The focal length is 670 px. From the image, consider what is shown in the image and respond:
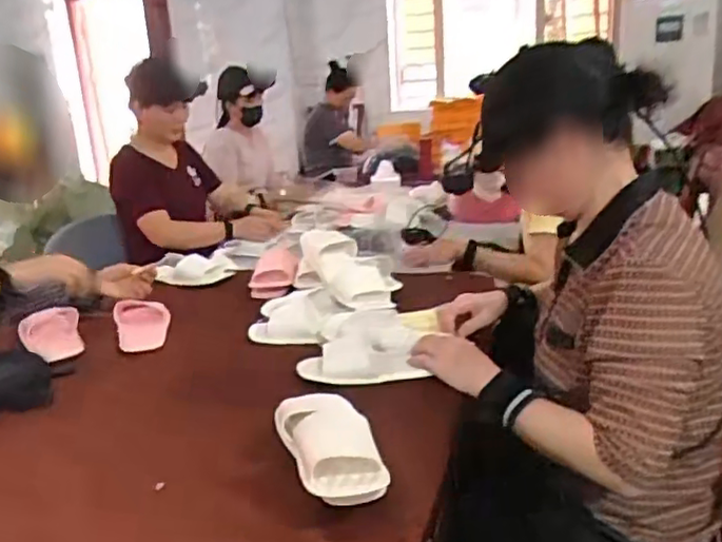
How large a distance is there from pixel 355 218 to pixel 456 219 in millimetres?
355

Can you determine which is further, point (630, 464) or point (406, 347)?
point (406, 347)

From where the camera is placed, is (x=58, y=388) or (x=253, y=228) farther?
(x=253, y=228)

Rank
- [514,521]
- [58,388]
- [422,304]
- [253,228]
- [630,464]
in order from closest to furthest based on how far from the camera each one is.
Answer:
[630,464]
[514,521]
[58,388]
[422,304]
[253,228]

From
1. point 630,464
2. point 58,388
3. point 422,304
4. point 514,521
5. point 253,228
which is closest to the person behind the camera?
point 630,464

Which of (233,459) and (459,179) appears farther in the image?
(459,179)

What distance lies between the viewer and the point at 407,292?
4.495 ft

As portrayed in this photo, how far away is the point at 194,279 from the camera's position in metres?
1.517

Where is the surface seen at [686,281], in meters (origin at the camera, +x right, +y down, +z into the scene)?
(0.389, 0.012, 0.832)

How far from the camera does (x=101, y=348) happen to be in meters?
1.173

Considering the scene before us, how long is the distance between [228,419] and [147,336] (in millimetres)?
367

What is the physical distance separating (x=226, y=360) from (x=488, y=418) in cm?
44.6

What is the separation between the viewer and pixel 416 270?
5.099ft

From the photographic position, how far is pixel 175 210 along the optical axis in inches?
95.83

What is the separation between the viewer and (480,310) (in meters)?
1.141

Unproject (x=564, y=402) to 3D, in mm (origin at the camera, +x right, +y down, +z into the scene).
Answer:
(267, 173, 904)

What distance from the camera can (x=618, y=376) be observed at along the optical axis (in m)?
0.824

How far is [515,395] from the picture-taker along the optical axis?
3.069 ft

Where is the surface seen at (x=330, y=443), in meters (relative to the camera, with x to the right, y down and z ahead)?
(-0.035, 0.193, 0.750)

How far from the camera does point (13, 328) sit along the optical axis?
128.7 centimetres

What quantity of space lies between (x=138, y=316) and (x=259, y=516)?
63.2 cm

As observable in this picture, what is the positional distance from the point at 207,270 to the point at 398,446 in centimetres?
82.9

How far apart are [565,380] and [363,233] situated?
1312 mm
